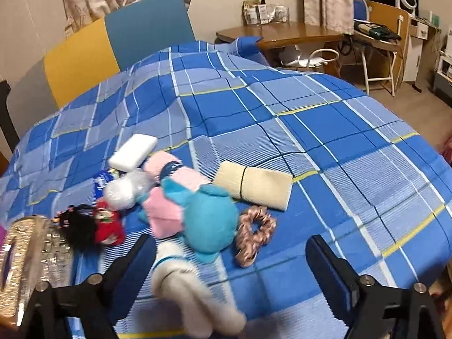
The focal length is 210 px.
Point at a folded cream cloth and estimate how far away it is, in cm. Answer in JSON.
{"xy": [254, 185], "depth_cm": 26.0}
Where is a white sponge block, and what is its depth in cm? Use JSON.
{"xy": [134, 151], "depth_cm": 35.5}
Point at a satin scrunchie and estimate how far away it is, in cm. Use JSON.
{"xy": [256, 232], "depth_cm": 22.5}
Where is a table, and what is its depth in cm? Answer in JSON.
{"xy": [294, 35], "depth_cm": 74.5}
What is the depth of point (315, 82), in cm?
46.7
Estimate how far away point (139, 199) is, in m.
0.268
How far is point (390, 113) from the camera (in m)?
0.351
